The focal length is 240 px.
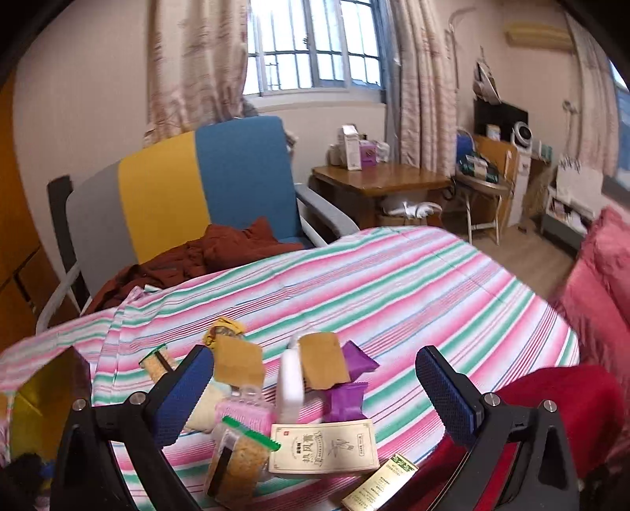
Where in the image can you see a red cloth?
(587,409)

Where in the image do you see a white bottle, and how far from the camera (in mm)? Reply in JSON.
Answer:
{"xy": [289, 385], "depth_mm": 195}

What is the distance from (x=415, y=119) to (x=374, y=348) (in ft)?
4.567

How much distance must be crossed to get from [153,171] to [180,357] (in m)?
0.839

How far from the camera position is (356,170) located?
1.134m

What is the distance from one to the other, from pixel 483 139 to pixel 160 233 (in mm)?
2288

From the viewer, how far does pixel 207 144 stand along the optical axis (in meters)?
0.818

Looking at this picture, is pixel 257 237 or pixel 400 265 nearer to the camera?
pixel 400 265

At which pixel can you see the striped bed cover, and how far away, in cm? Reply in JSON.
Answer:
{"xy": [413, 283], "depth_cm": 43.7}

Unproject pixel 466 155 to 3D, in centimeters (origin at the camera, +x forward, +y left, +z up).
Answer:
(130.1, -107.0, 84.7)

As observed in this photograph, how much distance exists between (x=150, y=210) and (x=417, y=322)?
101.7 centimetres

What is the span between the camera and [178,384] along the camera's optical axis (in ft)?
0.234

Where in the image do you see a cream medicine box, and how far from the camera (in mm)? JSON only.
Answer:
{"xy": [322, 448], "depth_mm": 178}

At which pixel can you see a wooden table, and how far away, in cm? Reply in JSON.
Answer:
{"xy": [378, 181], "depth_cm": 94.9}

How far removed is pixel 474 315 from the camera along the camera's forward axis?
0.350m

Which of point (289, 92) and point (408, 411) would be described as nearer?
point (408, 411)

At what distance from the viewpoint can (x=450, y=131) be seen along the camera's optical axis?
1.118 meters

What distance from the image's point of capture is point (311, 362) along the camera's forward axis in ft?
0.770

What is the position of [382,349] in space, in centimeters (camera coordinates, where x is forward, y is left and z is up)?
(32.5, -9.8, -10.5)

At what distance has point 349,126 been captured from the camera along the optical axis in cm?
100.9

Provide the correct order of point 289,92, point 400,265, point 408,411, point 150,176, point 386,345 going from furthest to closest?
point 289,92 → point 150,176 → point 400,265 → point 386,345 → point 408,411

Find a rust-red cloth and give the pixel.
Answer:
[204,255]

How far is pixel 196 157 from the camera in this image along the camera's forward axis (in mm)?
816
